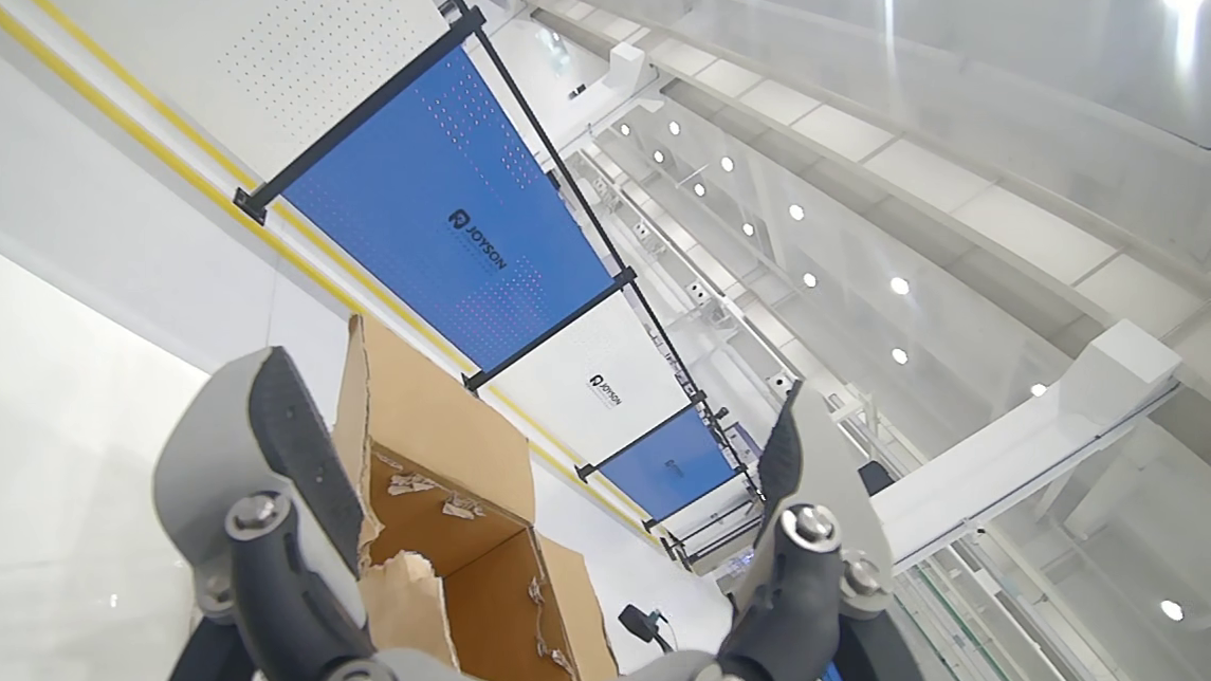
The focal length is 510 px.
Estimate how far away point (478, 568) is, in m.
0.618
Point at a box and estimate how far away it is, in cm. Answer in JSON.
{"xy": [456, 562], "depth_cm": 62.3}
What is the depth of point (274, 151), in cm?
191.8
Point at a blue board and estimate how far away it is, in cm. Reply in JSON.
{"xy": [437, 198], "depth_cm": 223.1}
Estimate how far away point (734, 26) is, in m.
8.986
